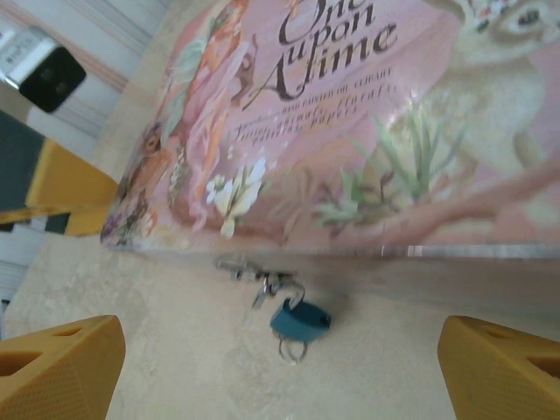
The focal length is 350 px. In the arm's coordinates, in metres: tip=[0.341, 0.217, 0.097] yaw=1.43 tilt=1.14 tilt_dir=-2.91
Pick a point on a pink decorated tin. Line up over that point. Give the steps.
Pink decorated tin: at (350, 114)
Spot straight below the gripper: (401, 364)
Offset right in the picture ~ 0.029 m, after correcting for the viewing angle (in raw pixels, the point is left of the landing spot)
Offset up in the picture ~ 0.063 m
Picture right, in the arm's axes = (cos(yaw), sin(yaw)) = (cos(1.43), sin(1.43)) = (0.140, 0.990)
Picture up, in the arm's axes = (-sin(yaw), cos(yaw)) = (-0.990, 0.140)
Move = offset right * picture right + offset up * picture up = 0.029 * (0.140, 0.990) + 0.063 * (-0.990, 0.140) = (-0.058, 0.038) m
Target = tip + move = (0.341, 0.217) + (-0.058, 0.038) = (0.283, 0.255) m
Distance to move = sqrt((-0.058)**2 + 0.038**2) = 0.069 m
Lined up to begin with (within 0.02 m)? 0.069 >= 0.02, so no
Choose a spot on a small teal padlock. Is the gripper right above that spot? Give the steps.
Small teal padlock: at (299, 320)
Spot straight below the gripper: (401, 364)
Offset right in the picture ~ -0.036 m
Offset up in the picture ~ 0.019 m
Picture right, in the arm's axes = (cos(yaw), sin(yaw)) = (cos(1.43), sin(1.43)) = (0.140, 0.990)
Picture up, in the arm's axes = (-sin(yaw), cos(yaw)) = (-0.990, 0.140)
Move = offset right * picture right + offset up * picture up = -0.036 * (0.140, 0.990) + 0.019 * (-0.990, 0.140) = (-0.024, -0.033) m
Target = tip + move = (0.341, 0.217) + (-0.024, -0.033) = (0.317, 0.184) m
Distance to move = sqrt((-0.024)**2 + (-0.033)**2) = 0.041 m
Lined up (within 0.02 m)? 0.041 >= 0.02, so no
